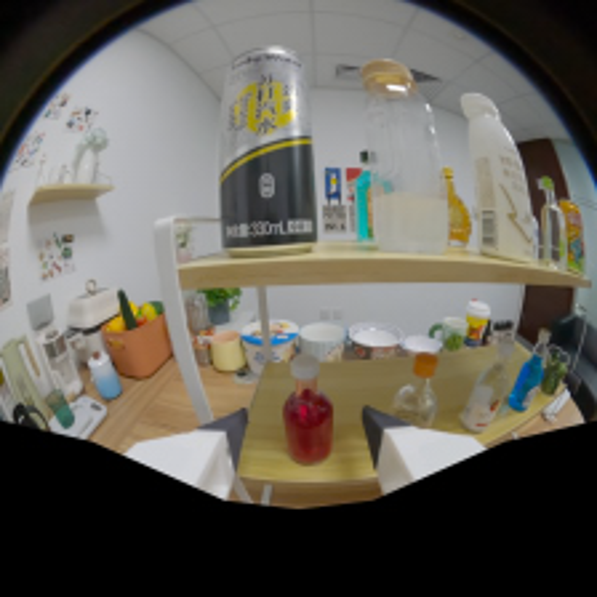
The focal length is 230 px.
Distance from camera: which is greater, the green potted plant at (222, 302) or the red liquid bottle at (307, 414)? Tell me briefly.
Farther: the green potted plant
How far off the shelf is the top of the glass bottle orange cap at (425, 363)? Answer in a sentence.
Its top is 0.100 metres up.
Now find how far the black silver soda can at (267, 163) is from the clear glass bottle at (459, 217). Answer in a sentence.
I get 0.223 metres.
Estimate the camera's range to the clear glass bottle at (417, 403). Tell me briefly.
Approximately 0.140 metres.
